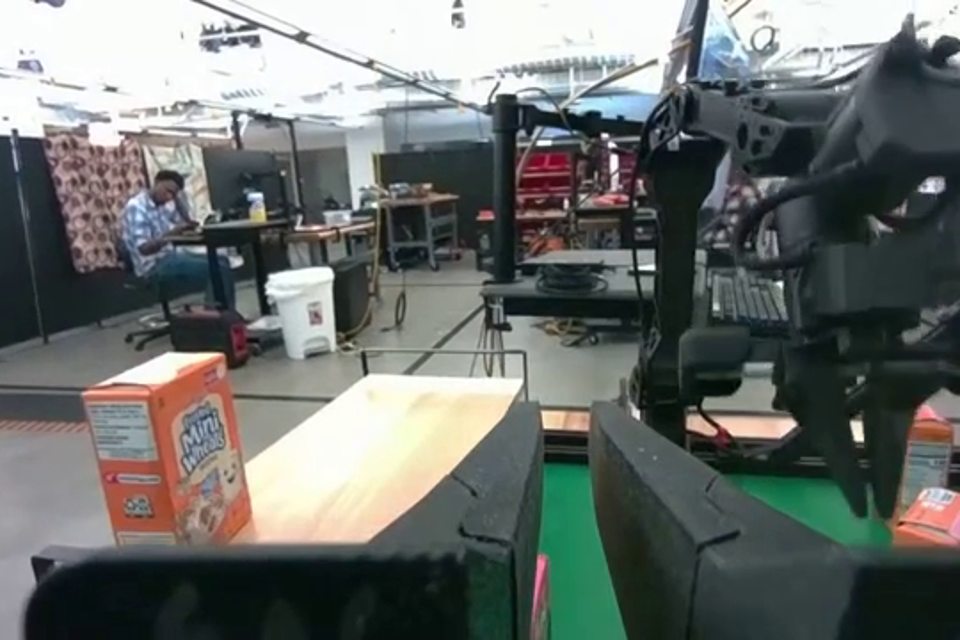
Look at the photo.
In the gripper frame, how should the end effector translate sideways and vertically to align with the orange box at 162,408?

You'd move 20.8 cm left and 9.8 cm down.

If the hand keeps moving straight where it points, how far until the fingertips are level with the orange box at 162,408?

18.9 cm along the approach axis.

